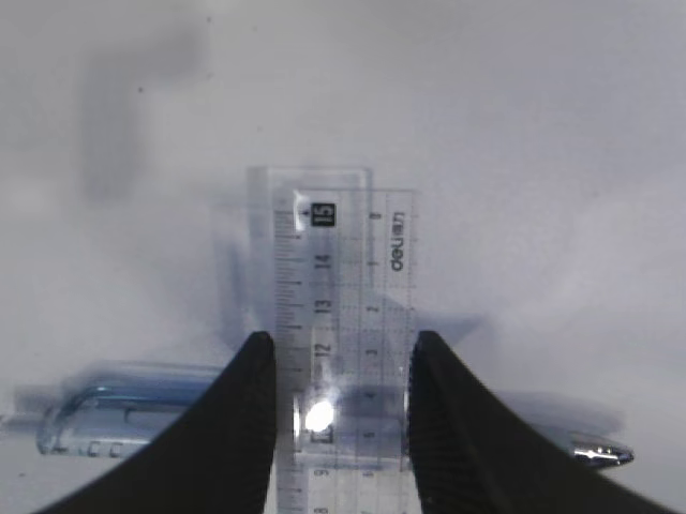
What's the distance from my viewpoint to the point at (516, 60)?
116mm.

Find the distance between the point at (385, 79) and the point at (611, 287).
That's roughly 73mm.

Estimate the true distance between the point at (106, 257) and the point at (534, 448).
Somewhere around 98mm.

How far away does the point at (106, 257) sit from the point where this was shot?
Roughly 122mm.

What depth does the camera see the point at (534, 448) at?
74mm.

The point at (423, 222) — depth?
I'd say 122mm.

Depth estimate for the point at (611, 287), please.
126mm.

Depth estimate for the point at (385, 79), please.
Somewhere near 117mm.

